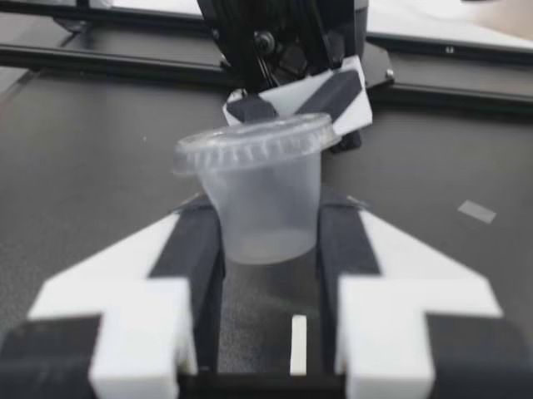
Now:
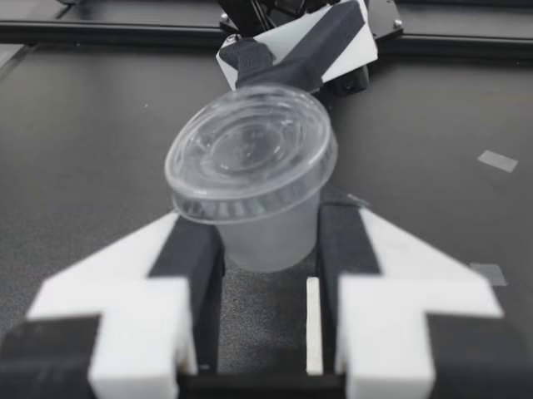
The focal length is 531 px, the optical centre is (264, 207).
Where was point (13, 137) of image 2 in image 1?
[14, 162]
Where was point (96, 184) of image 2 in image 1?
[93, 213]
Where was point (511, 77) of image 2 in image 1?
[494, 131]
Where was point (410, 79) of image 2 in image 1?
[398, 127]
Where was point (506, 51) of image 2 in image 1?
[490, 105]
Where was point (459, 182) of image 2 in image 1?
[440, 230]
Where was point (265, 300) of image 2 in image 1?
[251, 336]
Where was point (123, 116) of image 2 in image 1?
[122, 147]
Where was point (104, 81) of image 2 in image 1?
[105, 112]
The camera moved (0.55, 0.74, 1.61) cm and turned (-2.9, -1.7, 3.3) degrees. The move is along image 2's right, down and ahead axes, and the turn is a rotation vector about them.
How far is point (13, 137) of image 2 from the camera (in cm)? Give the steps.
Match in image 1: (14, 162)
Lens distortion: small
Corrected for the turn = (14, 162) rotated by (2.9, 1.7, -3.3) degrees = (29, 150)
Parallax in x = 29 − 13 = 16 px
Pixels from centre = 29 − 264 = -235 px
Depth = (focal length × move right − pixels from centre × move ahead) ÷ parallax = (531 × 0.55 − (-235) × 1.61) ÷ 16 = (292.05 − (-378.35)) ÷ 16 = 670.4 ÷ 16 = 41.9 cm
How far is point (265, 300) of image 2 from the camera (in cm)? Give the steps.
Match in image 1: (251, 336)
Lens distortion: small
Corrected for the turn = (251, 336) rotated by (2.9, 1.7, -3.3) degrees = (273, 308)
Parallax in x = 273 − 265 = 8 px, too small to triangulate
Depth ≈ 29.8 cm
